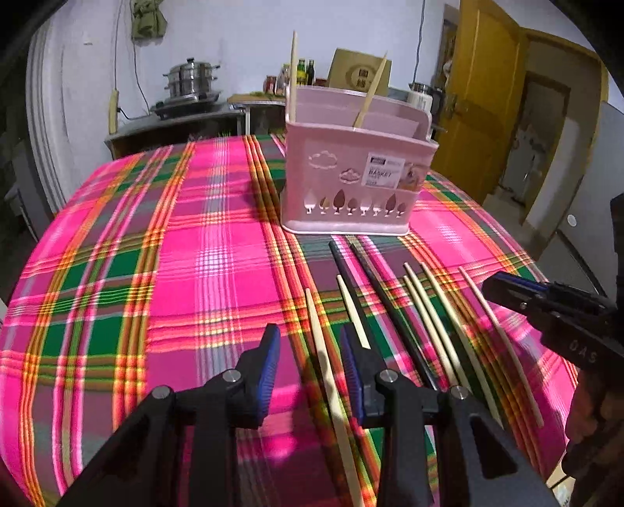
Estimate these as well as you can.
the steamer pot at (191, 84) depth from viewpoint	80.9 centimetres.
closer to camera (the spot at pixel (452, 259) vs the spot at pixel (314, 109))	The spot at pixel (314, 109).
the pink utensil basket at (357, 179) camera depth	20.6 centimetres.
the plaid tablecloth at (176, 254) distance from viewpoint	20.1 centimetres.
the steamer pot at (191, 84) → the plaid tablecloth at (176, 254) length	116.3 centimetres.
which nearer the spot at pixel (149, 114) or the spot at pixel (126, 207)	The spot at pixel (126, 207).
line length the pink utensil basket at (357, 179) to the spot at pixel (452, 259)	14.0 centimetres.
